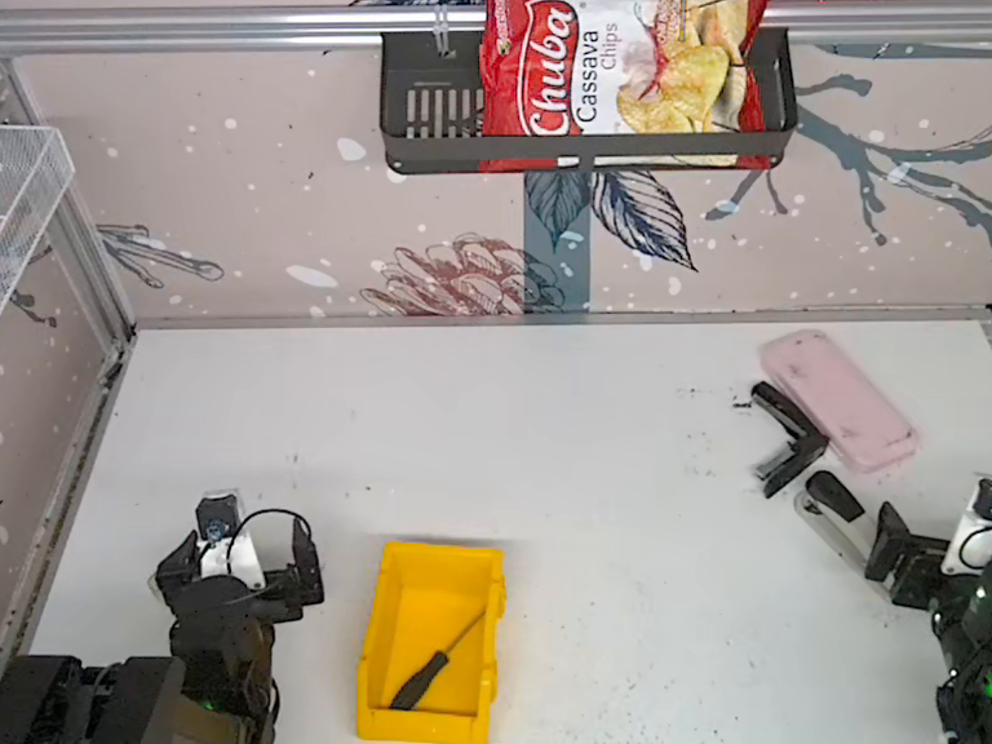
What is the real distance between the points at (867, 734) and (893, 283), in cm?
61.6
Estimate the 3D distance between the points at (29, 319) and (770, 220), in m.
0.897
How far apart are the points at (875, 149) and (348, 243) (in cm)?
64.6
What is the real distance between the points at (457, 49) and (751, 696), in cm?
69.6
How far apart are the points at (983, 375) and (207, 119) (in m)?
0.994
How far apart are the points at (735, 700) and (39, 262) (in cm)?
92.2
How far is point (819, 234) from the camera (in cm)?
119.6
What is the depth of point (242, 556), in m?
0.808
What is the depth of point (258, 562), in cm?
82.0
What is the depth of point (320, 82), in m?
1.016
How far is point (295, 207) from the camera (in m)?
1.144
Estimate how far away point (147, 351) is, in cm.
123.1
